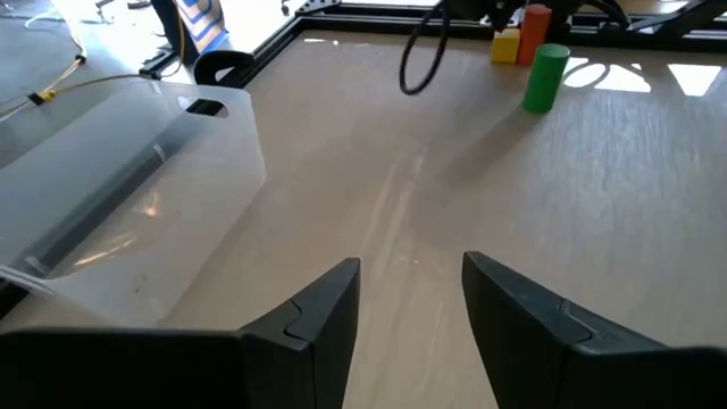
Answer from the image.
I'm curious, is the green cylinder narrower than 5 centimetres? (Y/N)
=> Y
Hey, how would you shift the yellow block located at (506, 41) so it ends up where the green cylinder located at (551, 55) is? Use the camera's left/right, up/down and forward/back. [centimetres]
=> right: 0.7 centimetres, then down: 5.7 centimetres, then back: 9.7 centimetres
